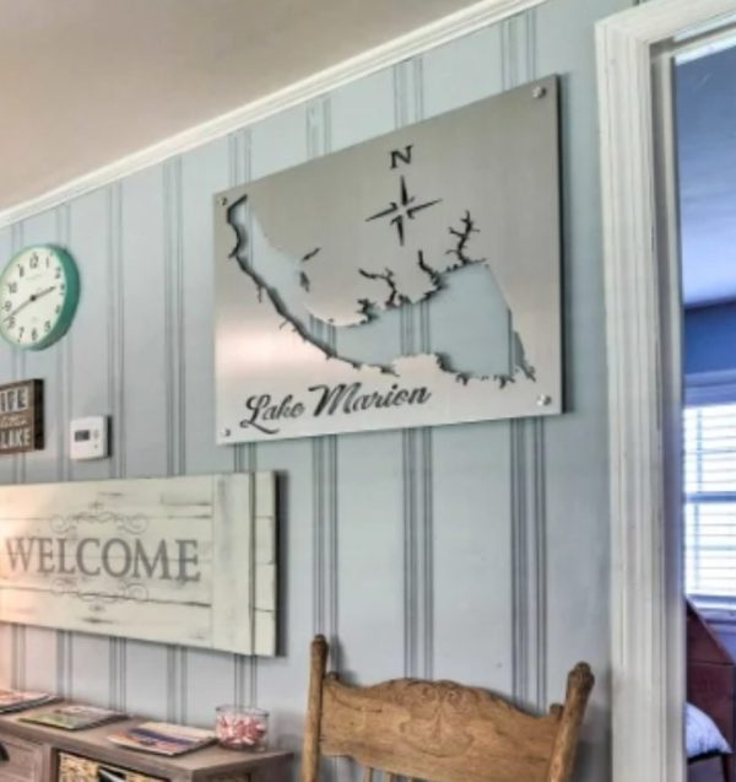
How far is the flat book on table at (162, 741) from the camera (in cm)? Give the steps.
Endpoints: (119, 732), (210, 746)
Actual size ~ 19.1 cm
Size in pixels = sqrt((210 - 119)**2 + (746 - 732)**2) = 92 px
Focal length ~ 1000 px
Distance = focal length * actual size / size in pixels = 1000 * 19.1 / 92 = 207.6 cm
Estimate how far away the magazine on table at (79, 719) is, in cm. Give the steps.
Endpoints: (18, 717), (126, 716)
Actual size ~ 24.8 cm
Size in pixels = sqrt((126 - 18)**2 + (717 - 716)**2) = 108 px
Distance = focal length * actual size / size in pixels = 1000 * 24.8 / 108 = 229.6 cm
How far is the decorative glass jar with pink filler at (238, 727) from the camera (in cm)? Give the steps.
Endpoints: (214, 727), (268, 727)
Actual size ~ 10.9 cm
Size in pixels = 268 - 214 = 54 px
Distance = focal length * actual size / size in pixels = 1000 * 10.9 / 54 = 201.9 cm
